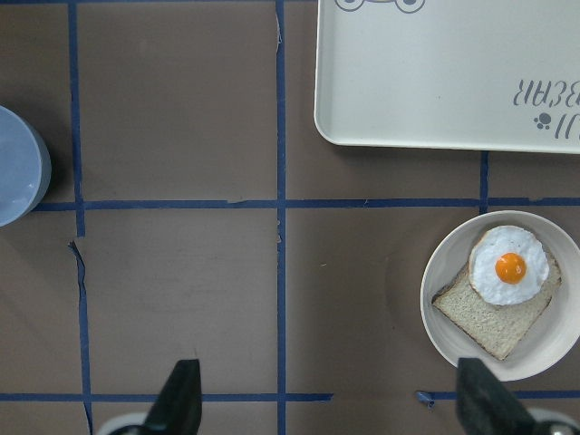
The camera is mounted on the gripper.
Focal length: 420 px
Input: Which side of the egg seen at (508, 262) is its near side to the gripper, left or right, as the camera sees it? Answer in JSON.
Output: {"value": "left"}
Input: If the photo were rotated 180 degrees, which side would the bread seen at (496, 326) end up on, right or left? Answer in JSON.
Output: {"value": "left"}
